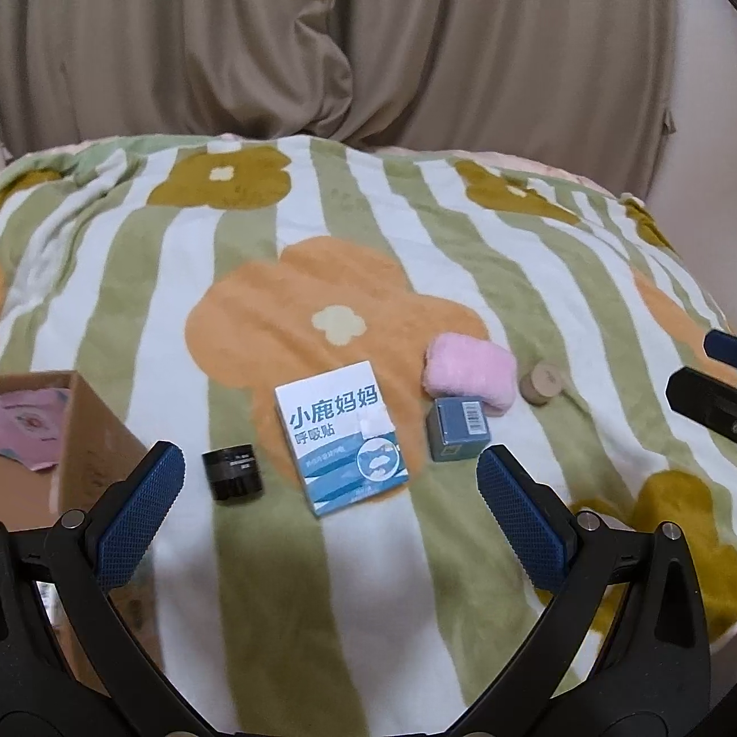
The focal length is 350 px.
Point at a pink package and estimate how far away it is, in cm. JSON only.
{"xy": [462, 364], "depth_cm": 25.5}
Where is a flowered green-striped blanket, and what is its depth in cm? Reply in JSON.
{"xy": [197, 275], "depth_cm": 35.4}
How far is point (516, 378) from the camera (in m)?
0.265
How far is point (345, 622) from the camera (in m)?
0.162
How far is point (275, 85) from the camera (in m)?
0.612
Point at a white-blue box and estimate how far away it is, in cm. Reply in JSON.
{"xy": [336, 420], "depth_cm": 21.3}
